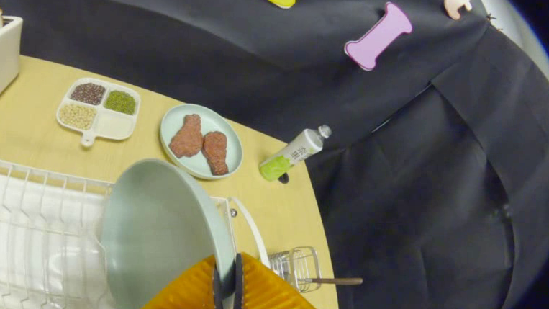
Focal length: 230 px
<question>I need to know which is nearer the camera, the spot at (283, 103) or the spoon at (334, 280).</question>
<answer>The spoon at (334, 280).</answer>
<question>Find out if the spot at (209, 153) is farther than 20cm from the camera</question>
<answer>Yes.</answer>
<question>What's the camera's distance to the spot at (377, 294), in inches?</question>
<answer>Approx. 29.5in.</answer>
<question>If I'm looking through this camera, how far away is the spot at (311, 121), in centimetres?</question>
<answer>Approx. 91.3cm.</answer>
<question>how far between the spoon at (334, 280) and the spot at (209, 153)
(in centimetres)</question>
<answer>Approx. 40.9cm.</answer>
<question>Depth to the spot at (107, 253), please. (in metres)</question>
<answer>Approx. 0.190m.</answer>
